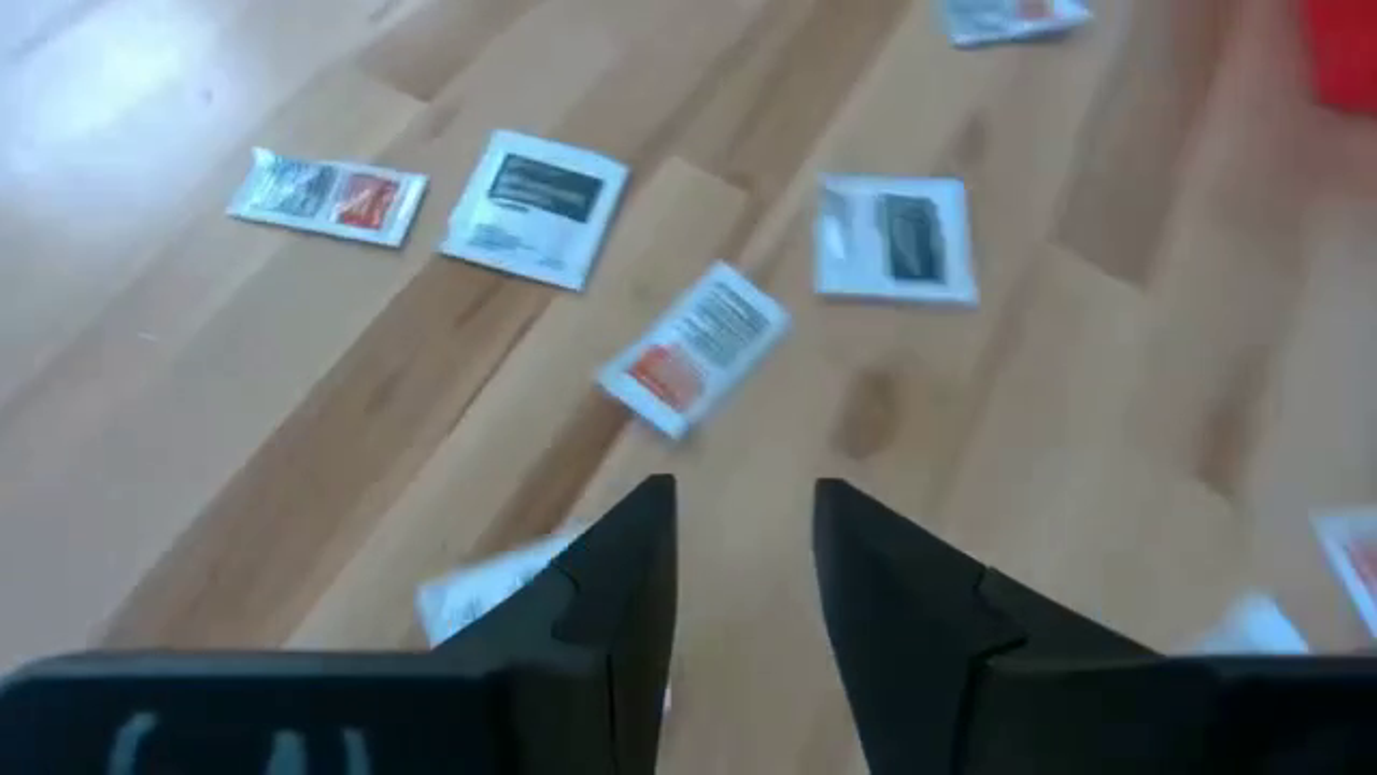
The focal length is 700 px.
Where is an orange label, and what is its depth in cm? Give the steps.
Pixel: (661, 369)
Opposite edges: (645, 353), (696, 397)
Size in the image = √((696 - 645)² + (397 - 353)²) = 67 px
Real size ≈ 2.2 cm
Distance from the camera = focal length · real size / size in the image = 700 · 2.2 / 67 = 23.0 cm
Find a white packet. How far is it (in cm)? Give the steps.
Pixel: (543, 194)
Opposite edges: (467, 186), (606, 232)
Size in the image = √((606 - 467)² + (232 - 186)²) = 146 px
Real size ≈ 5.6 cm
Distance from the camera = focal length · real size / size in the image = 700 · 5.6 / 146 = 26.8 cm
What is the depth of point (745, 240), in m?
0.251
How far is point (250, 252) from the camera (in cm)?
24.1
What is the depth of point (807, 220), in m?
0.256
